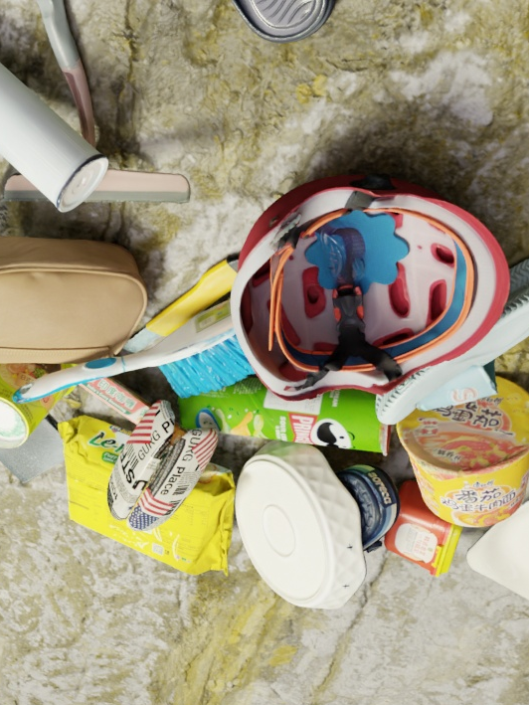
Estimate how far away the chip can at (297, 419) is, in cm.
101.8
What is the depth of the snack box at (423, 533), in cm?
105.5
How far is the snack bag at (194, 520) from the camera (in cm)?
114.7
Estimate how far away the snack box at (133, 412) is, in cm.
108.0
